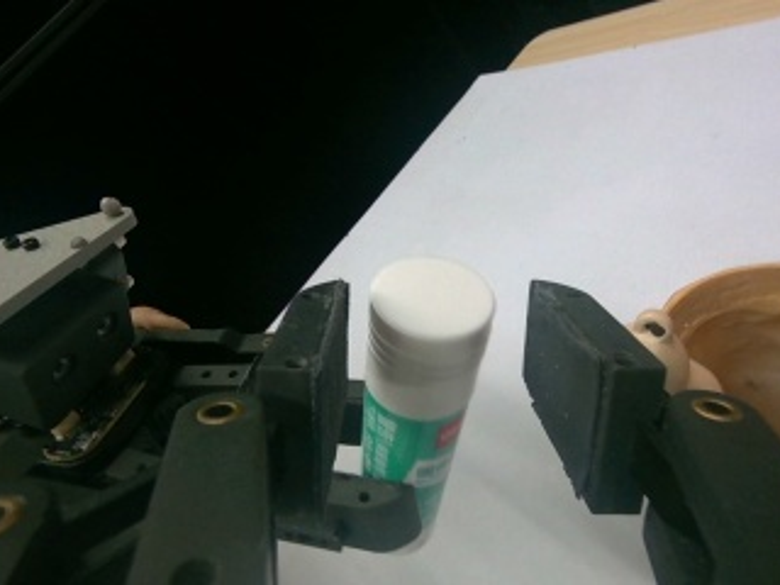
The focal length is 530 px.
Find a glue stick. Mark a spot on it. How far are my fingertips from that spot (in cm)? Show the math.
Where the fingertips would meet: pixel (433, 322), depth ≈ 11.2 cm
Glue stick: pixel (432, 303), depth ≈ 10.7 cm
Forward = object depth − fingertip depth = 10.7 − 11.2 = -0.5 cm
Right of the fingertips ≈ -0.1 cm
Down from the fingertips ≈ -0.4 cm
Straight-line distance = √(forward² + right² + down²) = √((-0.5)² + (-0.1)² + (-0.4)²) = 0.6 cm
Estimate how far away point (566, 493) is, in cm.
23.7
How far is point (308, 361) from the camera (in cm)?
7.2
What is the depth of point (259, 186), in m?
1.218
